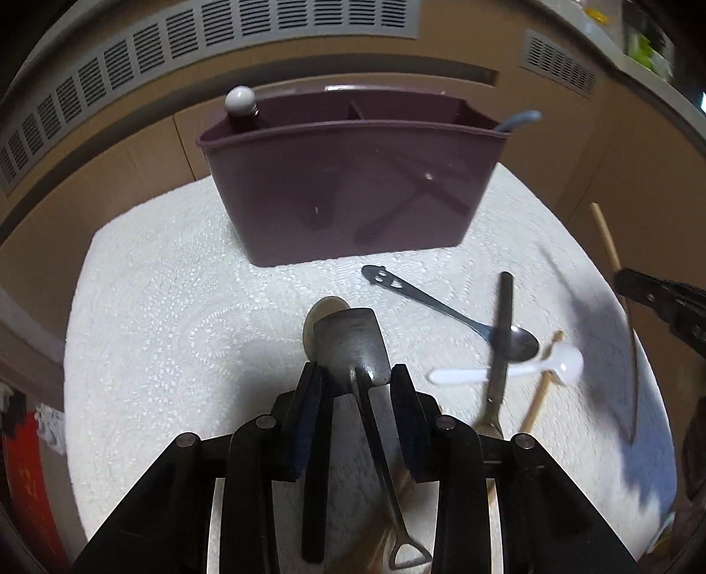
Question: Identify the one closer to the camera: point x=422, y=220 or point x=219, y=175.
Answer: point x=219, y=175

Question: Identify the one closer to the camera: point x=463, y=138 or point x=188, y=356.
Answer: point x=463, y=138

Question: Identify the one closer to the camera: point x=394, y=198 or point x=396, y=316.
Answer: point x=394, y=198

Question: From this vantage point, how far off is point x=129, y=305 (m)?
Answer: 0.189 m

